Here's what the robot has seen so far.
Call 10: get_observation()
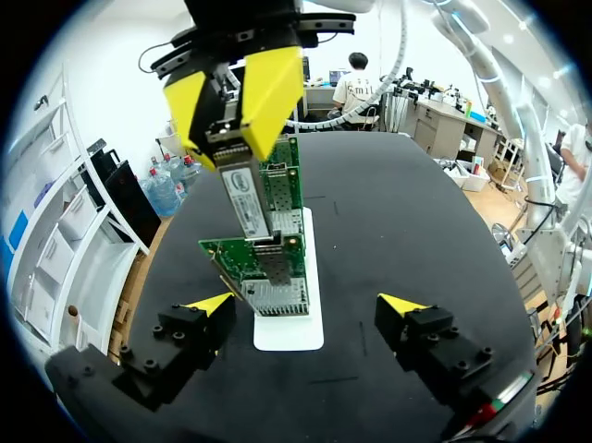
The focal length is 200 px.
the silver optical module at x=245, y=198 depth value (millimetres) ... 83
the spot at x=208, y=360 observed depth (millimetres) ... 63
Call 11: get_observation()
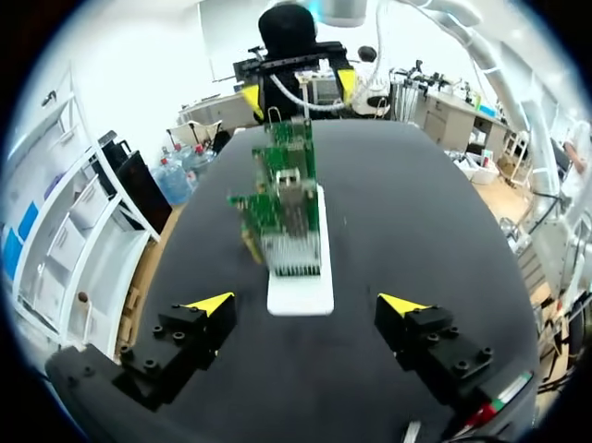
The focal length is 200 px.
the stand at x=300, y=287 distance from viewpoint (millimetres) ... 233
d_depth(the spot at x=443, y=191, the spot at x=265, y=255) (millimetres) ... 160
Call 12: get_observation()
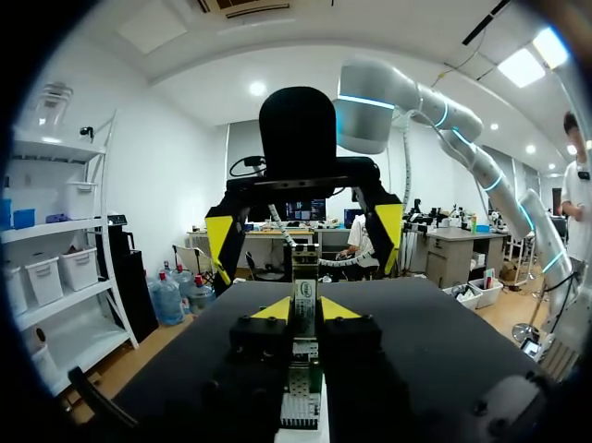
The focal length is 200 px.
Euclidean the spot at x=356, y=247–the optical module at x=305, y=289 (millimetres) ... 1856
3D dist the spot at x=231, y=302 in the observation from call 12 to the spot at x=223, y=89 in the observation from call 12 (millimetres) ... 2442
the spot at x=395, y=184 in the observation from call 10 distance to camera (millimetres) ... 392
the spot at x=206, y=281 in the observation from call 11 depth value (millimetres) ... 250
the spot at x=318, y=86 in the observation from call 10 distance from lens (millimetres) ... 1971
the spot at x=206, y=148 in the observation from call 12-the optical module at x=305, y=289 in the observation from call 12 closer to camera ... optical module at x=305, y=289 in the observation from call 12
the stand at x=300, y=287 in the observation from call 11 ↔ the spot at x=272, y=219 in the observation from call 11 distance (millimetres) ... 119
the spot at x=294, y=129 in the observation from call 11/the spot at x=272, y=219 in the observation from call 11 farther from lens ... spot at x=294, y=129 in the observation from call 11
